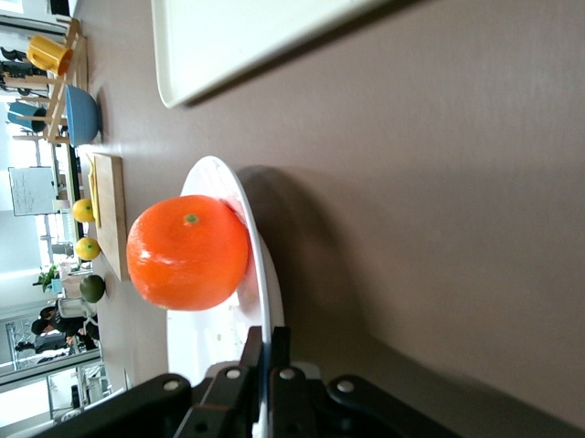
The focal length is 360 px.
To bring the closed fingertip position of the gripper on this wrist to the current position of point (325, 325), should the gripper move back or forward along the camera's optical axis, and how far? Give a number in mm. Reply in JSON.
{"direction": "forward", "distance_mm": 35}

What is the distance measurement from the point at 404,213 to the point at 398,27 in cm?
7.6

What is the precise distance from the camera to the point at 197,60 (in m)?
0.309

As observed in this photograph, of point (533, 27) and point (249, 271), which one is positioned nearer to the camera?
point (533, 27)

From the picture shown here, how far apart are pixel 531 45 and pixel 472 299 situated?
0.085 m

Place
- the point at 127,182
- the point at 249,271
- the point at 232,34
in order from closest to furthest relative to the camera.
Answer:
the point at 249,271
the point at 232,34
the point at 127,182

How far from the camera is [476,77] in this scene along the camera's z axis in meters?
0.119

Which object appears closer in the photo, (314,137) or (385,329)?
(385,329)

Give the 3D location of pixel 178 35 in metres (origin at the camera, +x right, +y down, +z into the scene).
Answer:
(-0.114, -0.182, 0.343)

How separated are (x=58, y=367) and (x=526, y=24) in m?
1.586

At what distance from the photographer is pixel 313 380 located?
12.3 centimetres

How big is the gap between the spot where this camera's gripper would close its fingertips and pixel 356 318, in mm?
46

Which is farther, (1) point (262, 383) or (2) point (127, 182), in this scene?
(2) point (127, 182)

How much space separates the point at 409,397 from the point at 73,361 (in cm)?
150.0

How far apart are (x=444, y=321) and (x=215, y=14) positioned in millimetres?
272

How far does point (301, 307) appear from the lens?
21.7cm

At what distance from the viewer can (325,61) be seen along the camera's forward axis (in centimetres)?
17.9

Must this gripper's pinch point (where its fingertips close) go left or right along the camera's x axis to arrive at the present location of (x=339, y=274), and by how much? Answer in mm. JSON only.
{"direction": "right", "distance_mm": 34}

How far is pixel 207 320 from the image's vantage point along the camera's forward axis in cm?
28.4

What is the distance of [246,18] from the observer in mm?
236

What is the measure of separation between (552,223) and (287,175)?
5.55 inches

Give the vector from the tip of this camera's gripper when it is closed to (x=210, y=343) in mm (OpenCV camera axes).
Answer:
(-56, 38, 116)

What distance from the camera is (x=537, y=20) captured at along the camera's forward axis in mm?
103

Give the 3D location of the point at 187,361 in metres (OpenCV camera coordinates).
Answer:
(-0.091, 0.121, 0.301)

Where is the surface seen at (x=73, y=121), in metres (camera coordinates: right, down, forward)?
(-0.483, -0.216, 0.765)

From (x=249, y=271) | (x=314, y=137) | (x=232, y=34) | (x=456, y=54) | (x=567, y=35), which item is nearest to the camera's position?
(x=567, y=35)

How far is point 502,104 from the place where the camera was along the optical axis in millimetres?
113
